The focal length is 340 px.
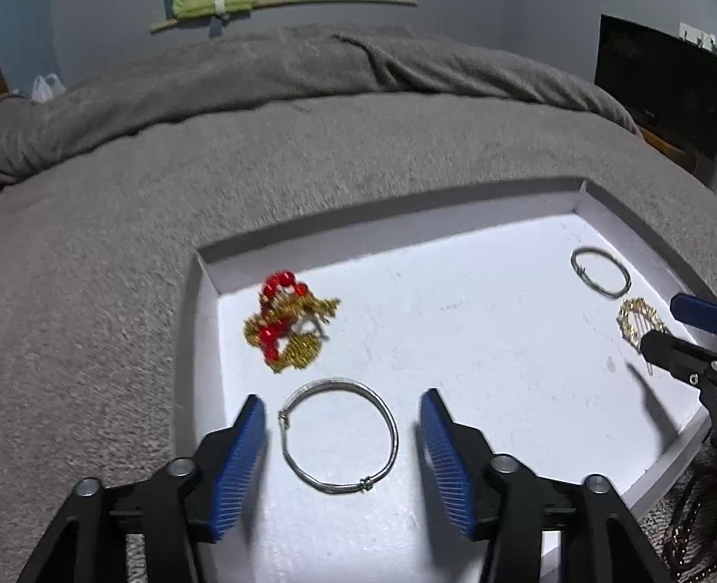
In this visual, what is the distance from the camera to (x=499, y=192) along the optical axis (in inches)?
8.26

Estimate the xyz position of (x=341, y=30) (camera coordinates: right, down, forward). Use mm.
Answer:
(-44, -871, 880)

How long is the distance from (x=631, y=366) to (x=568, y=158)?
1.064 feet

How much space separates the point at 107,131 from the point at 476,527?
761 mm

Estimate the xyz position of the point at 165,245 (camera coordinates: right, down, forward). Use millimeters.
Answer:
(-145, -37, 226)

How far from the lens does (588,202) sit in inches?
8.91

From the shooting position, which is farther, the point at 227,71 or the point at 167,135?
the point at 227,71

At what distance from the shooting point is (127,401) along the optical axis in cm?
13.4

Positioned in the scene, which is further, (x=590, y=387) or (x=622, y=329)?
(x=622, y=329)

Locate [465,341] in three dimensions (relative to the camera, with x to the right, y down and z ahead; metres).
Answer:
(0.052, 0.024, 0.158)

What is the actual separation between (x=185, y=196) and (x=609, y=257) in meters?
0.363

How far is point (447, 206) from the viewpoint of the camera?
20.4 cm

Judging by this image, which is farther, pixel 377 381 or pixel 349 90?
pixel 349 90

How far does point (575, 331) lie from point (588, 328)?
0.011 meters

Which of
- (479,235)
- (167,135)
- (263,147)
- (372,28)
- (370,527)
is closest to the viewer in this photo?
(370,527)

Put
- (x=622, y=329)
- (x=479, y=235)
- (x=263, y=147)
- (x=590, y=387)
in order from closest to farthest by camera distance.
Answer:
(x=590, y=387), (x=622, y=329), (x=479, y=235), (x=263, y=147)

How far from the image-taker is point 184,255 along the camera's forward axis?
0.215m

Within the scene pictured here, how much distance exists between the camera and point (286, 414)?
0.436 ft

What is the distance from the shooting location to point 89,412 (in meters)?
0.126

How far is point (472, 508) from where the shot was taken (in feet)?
0.199

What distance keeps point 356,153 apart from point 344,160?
0.95 inches

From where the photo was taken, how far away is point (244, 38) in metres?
0.824

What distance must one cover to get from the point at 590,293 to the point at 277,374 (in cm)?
18.9
